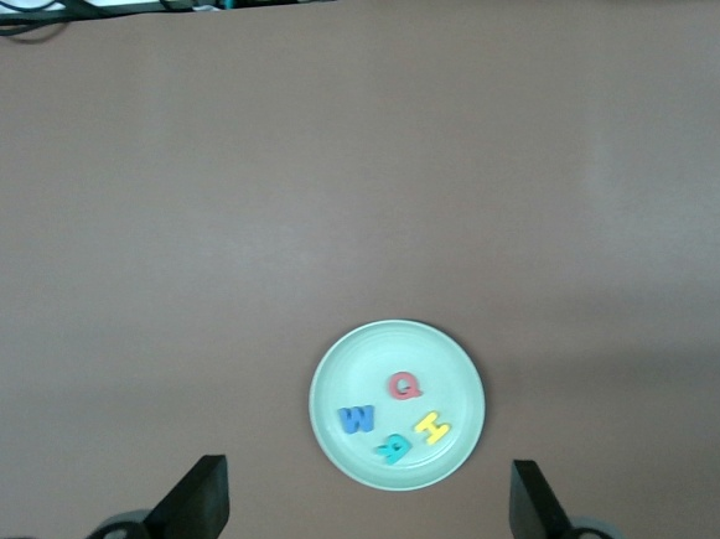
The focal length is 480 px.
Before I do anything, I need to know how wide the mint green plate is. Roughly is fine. Approximately 20 centimetres.
